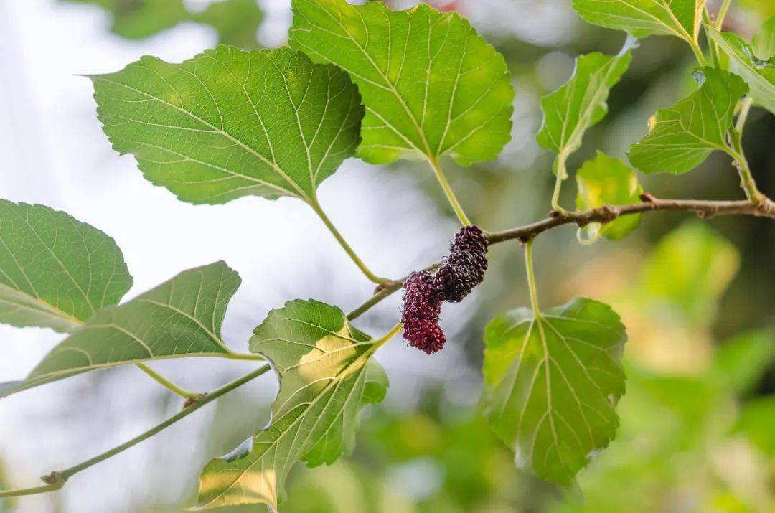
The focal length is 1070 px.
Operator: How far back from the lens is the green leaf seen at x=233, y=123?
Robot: around 28.7 centimeters
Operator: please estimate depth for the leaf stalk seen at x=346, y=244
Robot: around 31.4 centimeters
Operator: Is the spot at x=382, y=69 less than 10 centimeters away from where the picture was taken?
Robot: no
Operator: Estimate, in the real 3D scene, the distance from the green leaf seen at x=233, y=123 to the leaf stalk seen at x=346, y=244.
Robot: around 5.1 centimeters
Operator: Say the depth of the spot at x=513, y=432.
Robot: around 34.3 centimeters
